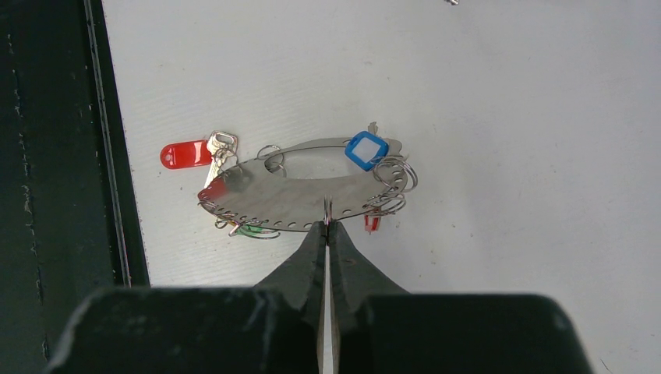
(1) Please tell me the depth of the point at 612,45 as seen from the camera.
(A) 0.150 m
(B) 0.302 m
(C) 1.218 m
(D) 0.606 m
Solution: B
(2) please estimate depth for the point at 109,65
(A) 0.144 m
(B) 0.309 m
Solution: B
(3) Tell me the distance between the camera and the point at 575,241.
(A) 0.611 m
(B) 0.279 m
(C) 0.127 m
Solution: B
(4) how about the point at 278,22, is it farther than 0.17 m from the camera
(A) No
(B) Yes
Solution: B
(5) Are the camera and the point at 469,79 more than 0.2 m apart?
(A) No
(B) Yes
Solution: B
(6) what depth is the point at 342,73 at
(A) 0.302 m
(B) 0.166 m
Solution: A
